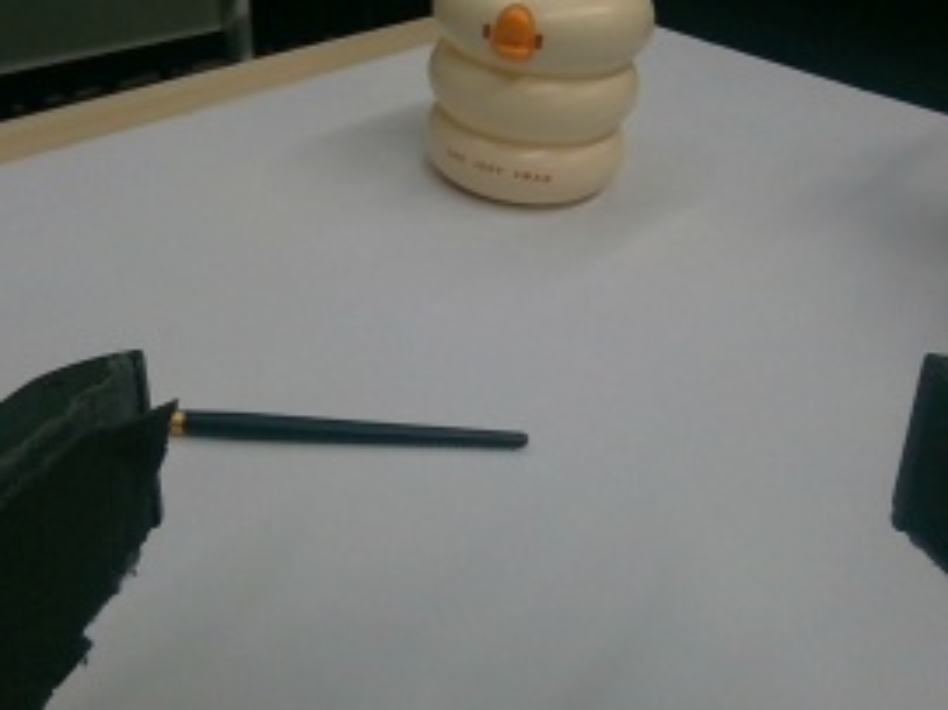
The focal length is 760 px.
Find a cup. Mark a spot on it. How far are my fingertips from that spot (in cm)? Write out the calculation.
Where the fingertips would meet: at (523, 379), depth ≈ 11.4 cm
Cup: at (543, 15), depth ≈ 31.5 cm
Forward = object depth - fingertip depth = 31.5 - 11.4 = 20.1 cm
Right of the fingertips ≈ 2.6 cm
Down from the fingertips ≈ -13.8 cm
Total distance = √(forward² + right² + down²) = √(20.1² + 2.6² + (-13.8)²) = 24.5 cm
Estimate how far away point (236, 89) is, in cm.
52.5
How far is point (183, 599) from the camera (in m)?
0.200
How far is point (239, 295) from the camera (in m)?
0.303
